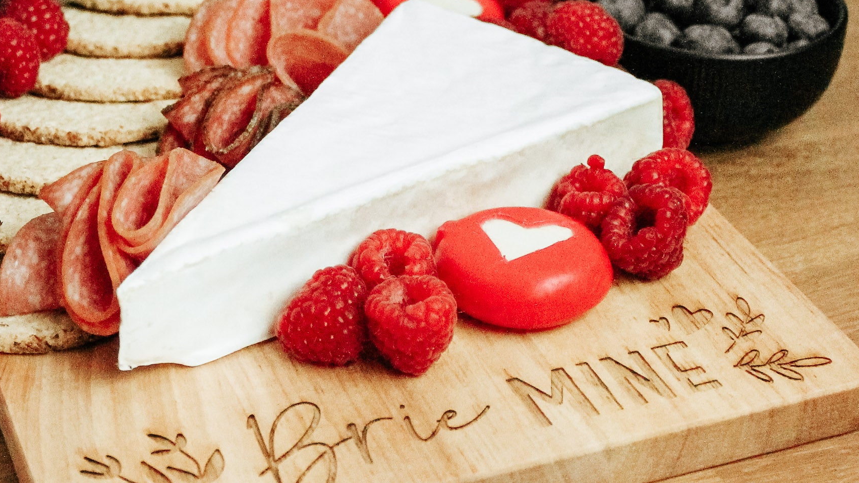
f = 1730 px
Operator: how long the red cheese round with heart cutout at (522, 266) is? (in mm) No need to be exact. Say it as you would aloud.
Robot: Forty-three millimetres
Operator: What distance is there between the triangular cheese slice at (378, 170) and the round oat cracker at (32, 163)? (in mm) No need to be exact. Say it as you would aloud.
Robot: One hundred one millimetres
Operator: depth of the triangular cheese slice at (378, 170)
(in mm) No need to be exact. Say it as you would aloud.
Robot: Four hundred twenty-nine millimetres
